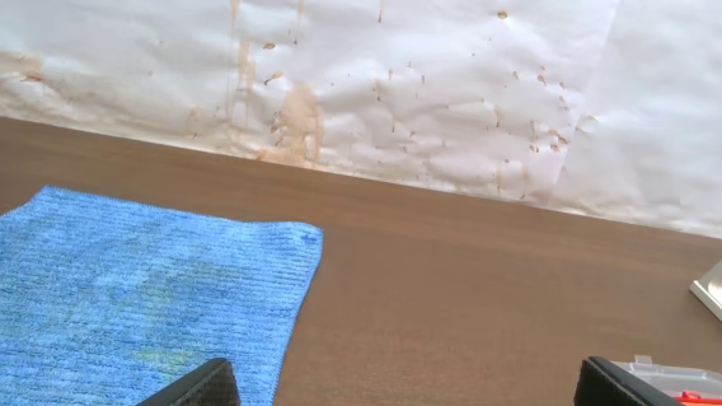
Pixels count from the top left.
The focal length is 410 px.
How deep is the cloth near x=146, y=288 relative to the fingertips, in the gripper's pointing direction? Measure in metres.
0.188m

Could you tell me how far to the left or right the cloth is from the fingers? Measure in metres.
left by 0.212m

